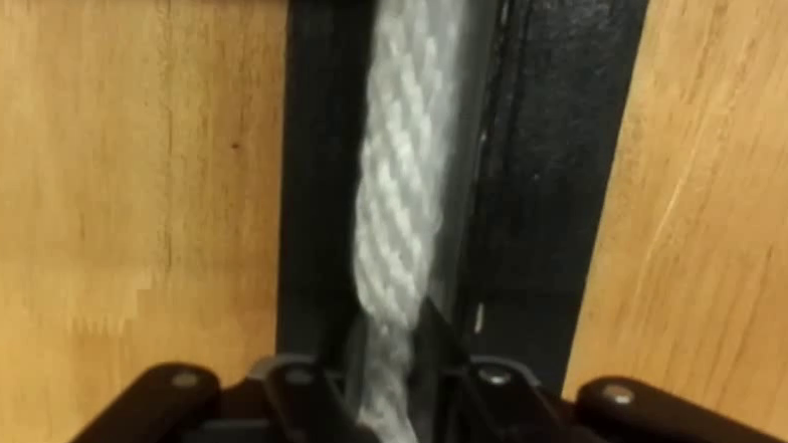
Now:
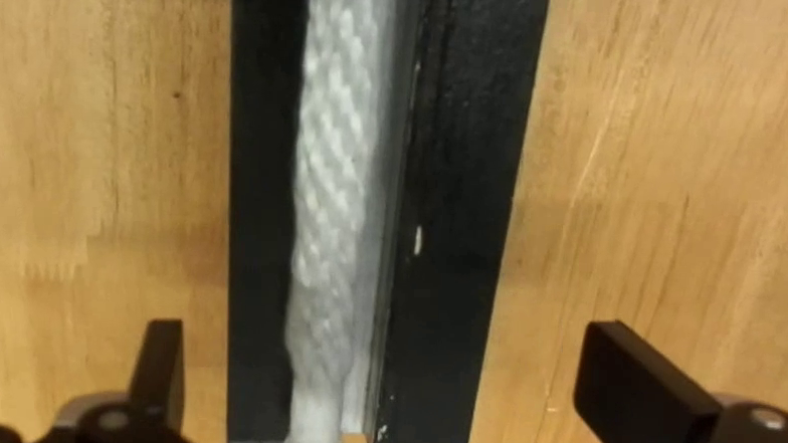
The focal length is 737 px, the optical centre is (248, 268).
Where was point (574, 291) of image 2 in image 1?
[648, 345]
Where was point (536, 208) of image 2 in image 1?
[610, 260]
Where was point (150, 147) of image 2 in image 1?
[205, 199]
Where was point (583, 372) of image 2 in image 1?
moved
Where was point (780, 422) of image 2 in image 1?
on the gripper
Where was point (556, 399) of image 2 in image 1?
out of view
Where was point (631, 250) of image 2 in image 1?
[709, 303]
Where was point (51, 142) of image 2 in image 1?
[103, 194]
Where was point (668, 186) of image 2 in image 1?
[751, 237]
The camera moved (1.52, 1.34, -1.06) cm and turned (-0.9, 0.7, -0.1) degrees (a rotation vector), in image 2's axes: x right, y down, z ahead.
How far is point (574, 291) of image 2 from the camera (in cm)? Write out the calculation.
Same point in image 1: (648, 345)
Lens distortion: small
With the camera's turn undone = (648, 345) rotated by (0.9, -0.7, 0.1) degrees = (636, 334)
Disparity in x = 636 - 574 = 62 px
Pixels from centre = 636 - 248 = 388 px
Depth = (focal length * move right - pixels from centre * move ahead) / disparity = (737 * 1.52 - 388 * (-1.06)) / 62 = (1120.24 - (-411.28)) / 62 = 1531.52 / 62 = 24.7 cm
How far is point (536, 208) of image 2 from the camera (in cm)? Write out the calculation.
Same point in image 1: (610, 260)
Lens distortion: small
With the camera's turn undone = (610, 260) rotated by (0.9, -0.7, 0.1) degrees = (599, 249)
Disparity in x = 599 - 536 = 63 px
Pixels from centre = 599 - 248 = 351 px
Depth = (focal length * move right - pixels from centre * move ahead) / disparity = (737 * 1.52 - 351 * (-1.06)) / 63 = (1120.24 - (-372.06)) / 63 = 1492.3 / 63 = 23.7 cm
